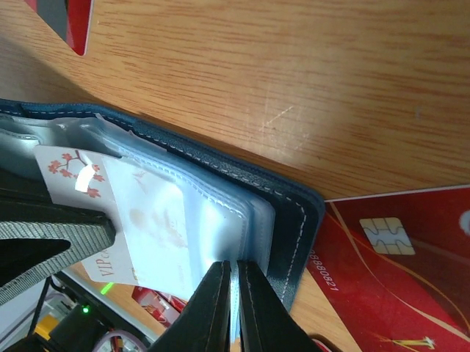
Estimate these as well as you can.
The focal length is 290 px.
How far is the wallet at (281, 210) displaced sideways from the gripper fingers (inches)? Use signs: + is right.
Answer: 0.5
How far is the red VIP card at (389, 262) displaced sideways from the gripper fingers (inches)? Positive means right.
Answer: 1.4
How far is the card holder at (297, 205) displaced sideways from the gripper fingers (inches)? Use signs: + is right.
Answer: 0.6
